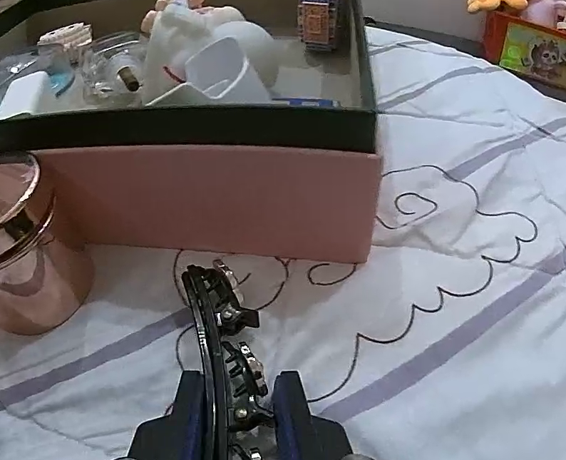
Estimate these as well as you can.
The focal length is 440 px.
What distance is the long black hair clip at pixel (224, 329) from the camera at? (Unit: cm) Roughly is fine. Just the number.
13
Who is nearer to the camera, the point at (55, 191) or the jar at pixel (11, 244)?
jar at pixel (11, 244)
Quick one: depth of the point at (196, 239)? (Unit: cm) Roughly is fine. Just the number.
15
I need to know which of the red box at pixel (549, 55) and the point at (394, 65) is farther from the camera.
red box at pixel (549, 55)
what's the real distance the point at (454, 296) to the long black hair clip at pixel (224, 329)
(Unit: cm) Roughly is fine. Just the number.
8
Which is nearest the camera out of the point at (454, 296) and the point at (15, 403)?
point at (15, 403)
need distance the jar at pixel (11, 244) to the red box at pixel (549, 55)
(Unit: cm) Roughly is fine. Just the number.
119
